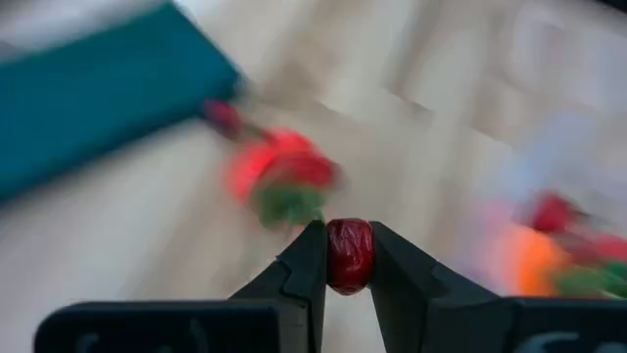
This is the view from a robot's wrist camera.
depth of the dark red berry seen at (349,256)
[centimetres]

9.0 centimetres

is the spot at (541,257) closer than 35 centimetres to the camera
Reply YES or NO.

YES

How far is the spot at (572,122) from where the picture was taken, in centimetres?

30.4 centimetres

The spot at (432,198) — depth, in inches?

9.8 inches

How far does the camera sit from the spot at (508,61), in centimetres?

32.8 centimetres

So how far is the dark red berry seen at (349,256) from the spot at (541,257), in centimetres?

16.8 centimetres

